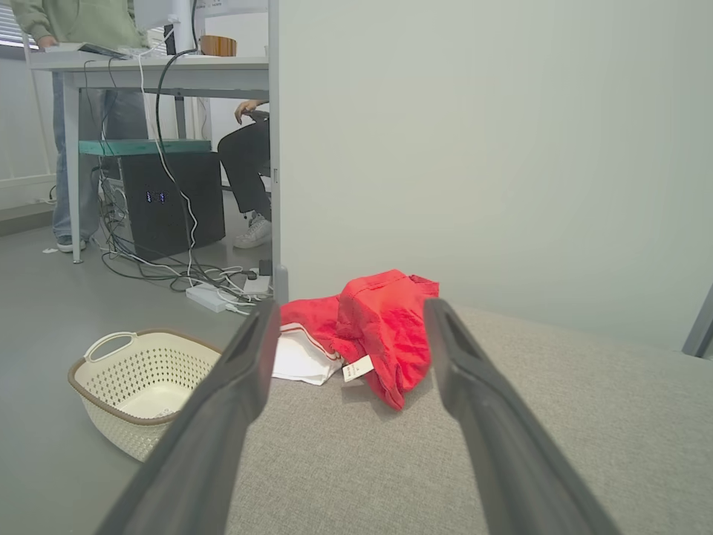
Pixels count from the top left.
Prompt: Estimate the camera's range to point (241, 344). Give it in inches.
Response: About 3.3 inches

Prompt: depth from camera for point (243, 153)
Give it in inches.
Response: About 73.1 inches

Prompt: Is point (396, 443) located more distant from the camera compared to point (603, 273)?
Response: No

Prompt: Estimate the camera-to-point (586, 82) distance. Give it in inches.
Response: About 26.4 inches

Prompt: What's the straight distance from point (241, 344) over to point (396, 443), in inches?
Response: About 10.7 inches

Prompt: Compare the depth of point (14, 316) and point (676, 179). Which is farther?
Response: Point (14, 316)

